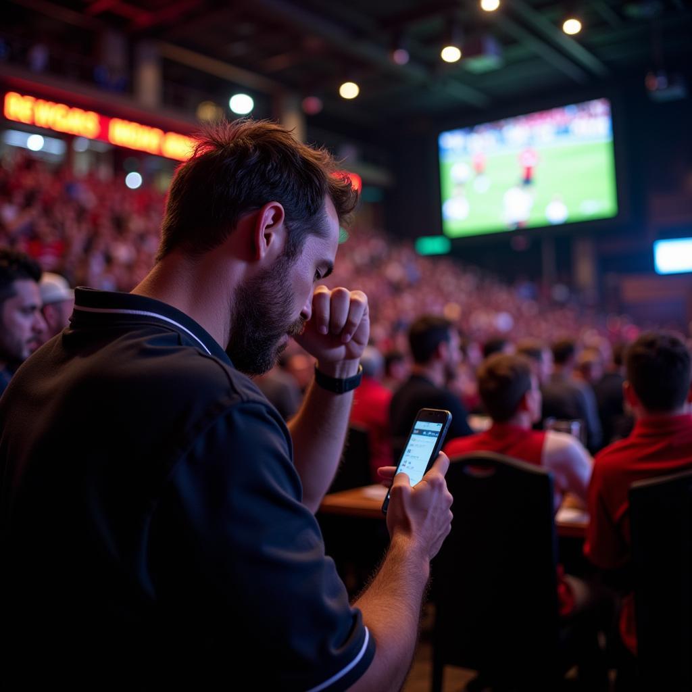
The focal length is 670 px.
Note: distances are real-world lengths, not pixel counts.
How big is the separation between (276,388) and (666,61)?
1503cm

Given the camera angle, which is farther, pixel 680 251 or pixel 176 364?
pixel 680 251

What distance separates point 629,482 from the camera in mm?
2133

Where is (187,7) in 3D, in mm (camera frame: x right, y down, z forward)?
(-2767, -5918, 11781)

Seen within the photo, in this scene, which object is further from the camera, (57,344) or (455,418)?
(455,418)

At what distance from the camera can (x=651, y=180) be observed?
1758cm

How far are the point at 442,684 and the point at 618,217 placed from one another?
1003 centimetres

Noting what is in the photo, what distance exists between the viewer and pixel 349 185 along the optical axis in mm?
1204

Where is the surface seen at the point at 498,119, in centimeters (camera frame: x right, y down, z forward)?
(266, -396, 1180)

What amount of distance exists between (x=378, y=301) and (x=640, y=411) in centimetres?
1045

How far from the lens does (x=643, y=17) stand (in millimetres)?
11633

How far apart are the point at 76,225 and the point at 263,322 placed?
8490 millimetres

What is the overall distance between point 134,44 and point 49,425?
14.8m

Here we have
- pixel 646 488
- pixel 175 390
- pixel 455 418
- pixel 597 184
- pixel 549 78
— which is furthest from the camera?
pixel 549 78

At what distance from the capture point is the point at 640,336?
234cm

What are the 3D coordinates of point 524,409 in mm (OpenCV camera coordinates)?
(704, 249, 2656)

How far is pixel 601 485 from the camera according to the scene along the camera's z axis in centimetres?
219

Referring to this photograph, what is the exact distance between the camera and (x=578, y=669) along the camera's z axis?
2.41 meters

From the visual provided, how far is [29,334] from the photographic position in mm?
2434

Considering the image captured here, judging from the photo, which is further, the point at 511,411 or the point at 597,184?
the point at 597,184

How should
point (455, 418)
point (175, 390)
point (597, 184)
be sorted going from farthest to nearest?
point (597, 184)
point (455, 418)
point (175, 390)

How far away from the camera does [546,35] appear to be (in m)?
12.9

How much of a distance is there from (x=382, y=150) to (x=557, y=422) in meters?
19.2
